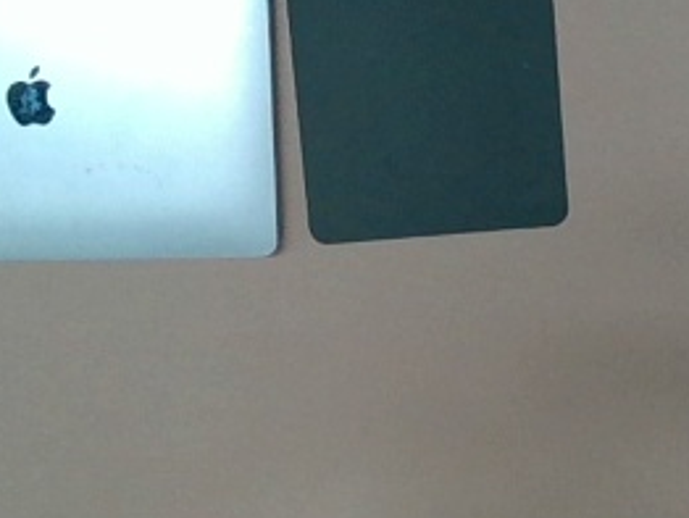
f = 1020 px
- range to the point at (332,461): 67.9 centimeters
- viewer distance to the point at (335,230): 65.1 centimeters
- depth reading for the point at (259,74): 63.1 centimeters
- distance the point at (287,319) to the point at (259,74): 15.6 centimeters
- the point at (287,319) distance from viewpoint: 66.5 centimeters
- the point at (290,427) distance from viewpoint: 67.8 centimeters
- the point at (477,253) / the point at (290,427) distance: 16.7 centimeters
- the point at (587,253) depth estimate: 63.6 centimeters
